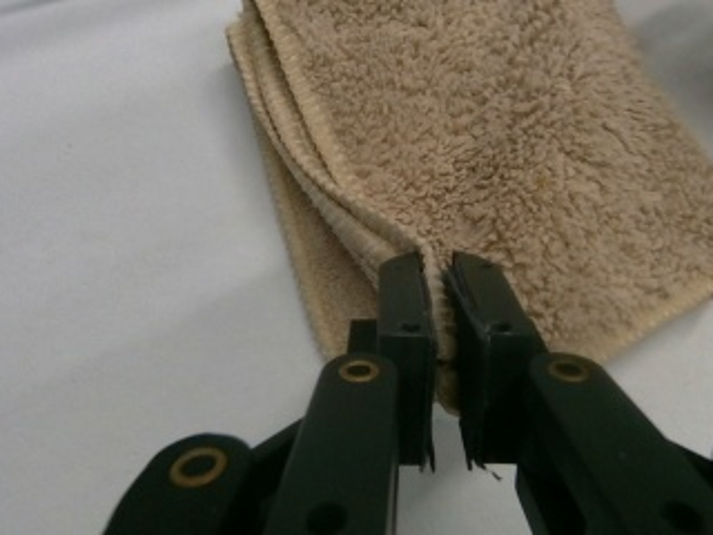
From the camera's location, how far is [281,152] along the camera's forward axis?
11.1 cm

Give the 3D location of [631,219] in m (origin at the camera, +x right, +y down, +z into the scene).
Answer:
(0.070, -0.012, 0.118)

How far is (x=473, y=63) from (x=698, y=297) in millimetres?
82

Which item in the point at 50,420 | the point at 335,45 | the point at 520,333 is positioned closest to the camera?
the point at 520,333

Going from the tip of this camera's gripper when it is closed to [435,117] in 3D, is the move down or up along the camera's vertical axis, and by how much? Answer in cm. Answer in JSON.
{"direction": "up", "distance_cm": 4.5}

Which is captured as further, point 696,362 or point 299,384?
point 696,362

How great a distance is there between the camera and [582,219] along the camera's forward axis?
0.11 meters

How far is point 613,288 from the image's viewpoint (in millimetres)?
109

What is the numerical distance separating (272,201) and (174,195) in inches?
0.98

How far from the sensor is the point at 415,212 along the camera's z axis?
11.1cm

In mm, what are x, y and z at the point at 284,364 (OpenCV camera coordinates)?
(-17, 23, 115)

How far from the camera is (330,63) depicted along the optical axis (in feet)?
0.41

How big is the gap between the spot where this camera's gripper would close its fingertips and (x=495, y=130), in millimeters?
46

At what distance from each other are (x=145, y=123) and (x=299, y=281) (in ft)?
0.22

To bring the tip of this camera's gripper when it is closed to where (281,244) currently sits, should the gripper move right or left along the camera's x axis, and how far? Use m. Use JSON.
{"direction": "left", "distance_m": 0.036}

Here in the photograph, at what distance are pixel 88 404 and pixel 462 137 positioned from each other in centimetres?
10.5

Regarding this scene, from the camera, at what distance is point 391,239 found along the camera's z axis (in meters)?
0.10

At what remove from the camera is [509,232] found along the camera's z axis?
0.361ft

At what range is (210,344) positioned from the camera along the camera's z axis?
0.11m

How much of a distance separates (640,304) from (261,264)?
0.303 ft

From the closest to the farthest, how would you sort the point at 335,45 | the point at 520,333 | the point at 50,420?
the point at 520,333 < the point at 50,420 < the point at 335,45

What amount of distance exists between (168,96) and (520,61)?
98 millimetres

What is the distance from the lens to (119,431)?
0.10 meters

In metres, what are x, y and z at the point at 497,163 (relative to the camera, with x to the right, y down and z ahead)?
(0.035, -0.026, 0.117)

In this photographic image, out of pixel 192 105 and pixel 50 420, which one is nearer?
pixel 50 420

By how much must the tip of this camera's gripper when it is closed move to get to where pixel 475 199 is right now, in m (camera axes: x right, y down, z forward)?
(0.011, -0.023, 0.002)
